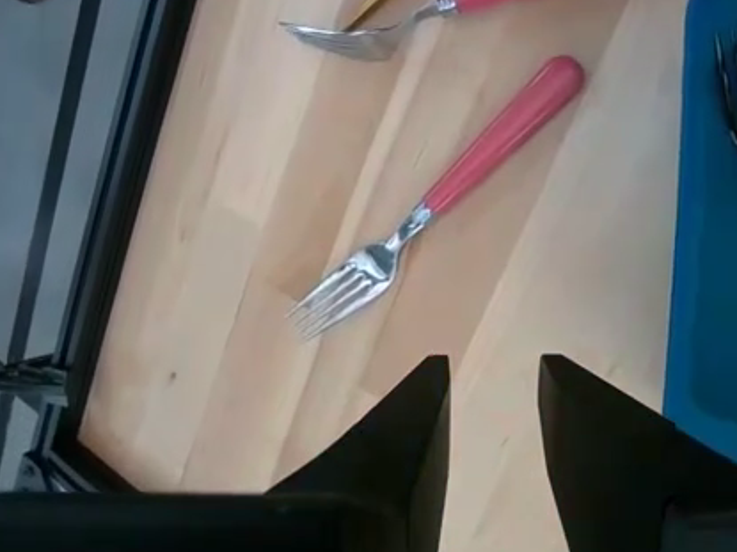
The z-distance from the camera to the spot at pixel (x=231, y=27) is 35.0 cm.
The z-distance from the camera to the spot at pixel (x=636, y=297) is 25.3 cm.
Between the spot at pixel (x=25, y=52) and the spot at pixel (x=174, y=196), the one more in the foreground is the spot at pixel (x=174, y=196).
